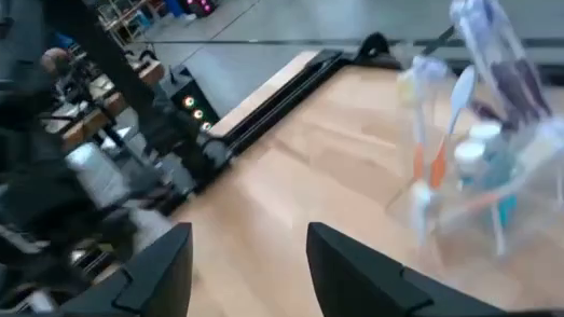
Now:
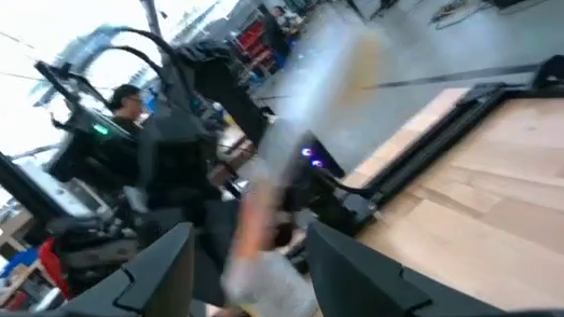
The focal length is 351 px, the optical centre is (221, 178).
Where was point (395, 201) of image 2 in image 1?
[249, 148]
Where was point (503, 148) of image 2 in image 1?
[332, 106]
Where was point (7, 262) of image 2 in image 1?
out of view
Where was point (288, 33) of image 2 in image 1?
out of view
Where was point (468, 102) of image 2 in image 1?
[314, 65]
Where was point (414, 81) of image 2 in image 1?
[291, 41]
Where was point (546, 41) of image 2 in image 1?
[390, 21]
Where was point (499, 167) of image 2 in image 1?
[327, 122]
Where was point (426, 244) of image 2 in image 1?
[267, 185]
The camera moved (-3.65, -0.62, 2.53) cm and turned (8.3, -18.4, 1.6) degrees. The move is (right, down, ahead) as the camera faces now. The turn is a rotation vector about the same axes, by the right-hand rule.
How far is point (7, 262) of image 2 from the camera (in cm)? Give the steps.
Same point in image 1: out of view, so can't triangulate
Depth ≈ 487.5 cm
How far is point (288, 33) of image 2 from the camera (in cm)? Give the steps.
Same point in image 1: out of view, so can't triangulate
Depth ≈ 550.3 cm
